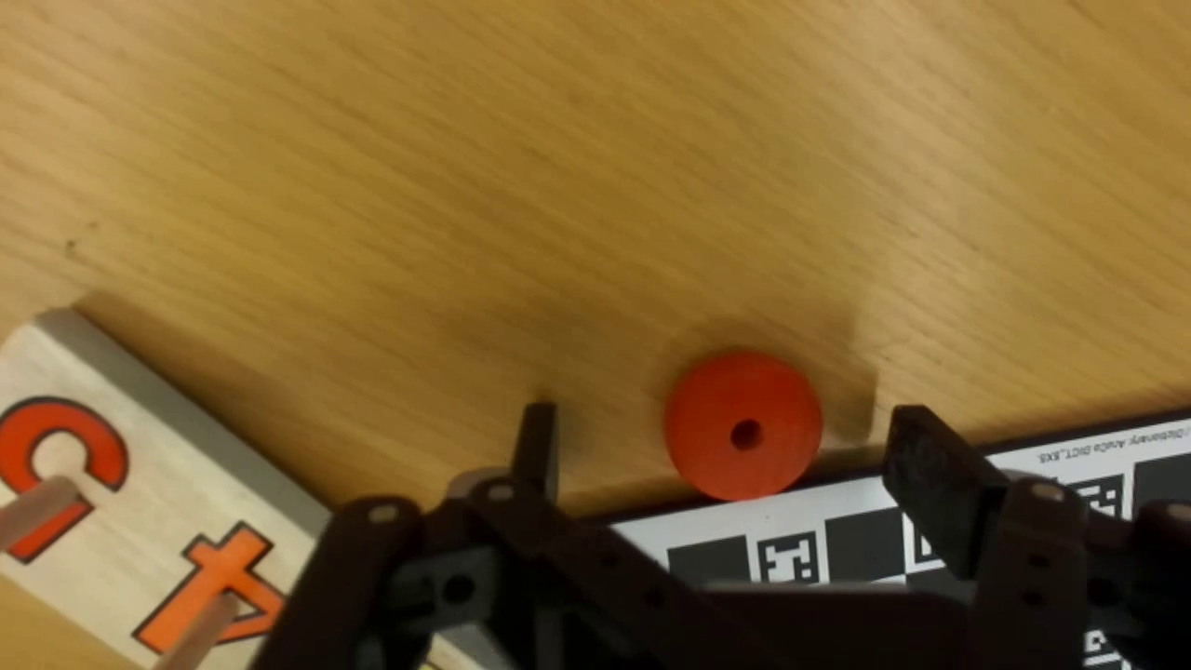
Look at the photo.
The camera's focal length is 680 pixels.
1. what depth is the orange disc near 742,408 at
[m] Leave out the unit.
0.155
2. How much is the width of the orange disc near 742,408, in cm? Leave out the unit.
3.6
